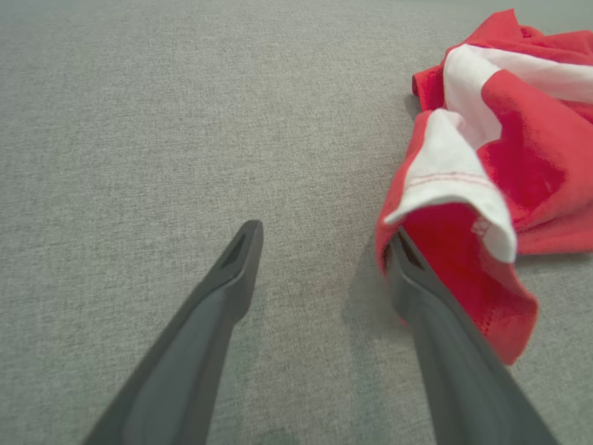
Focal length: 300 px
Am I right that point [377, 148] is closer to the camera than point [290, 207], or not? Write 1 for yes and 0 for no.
0
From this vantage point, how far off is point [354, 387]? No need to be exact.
Roughly 126mm from the viewpoint.
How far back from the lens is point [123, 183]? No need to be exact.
Roughly 162mm.
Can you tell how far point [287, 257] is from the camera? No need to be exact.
149mm, roughly.
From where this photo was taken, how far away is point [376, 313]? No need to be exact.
I'd say 139mm.
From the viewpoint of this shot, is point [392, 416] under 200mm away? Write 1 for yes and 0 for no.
1
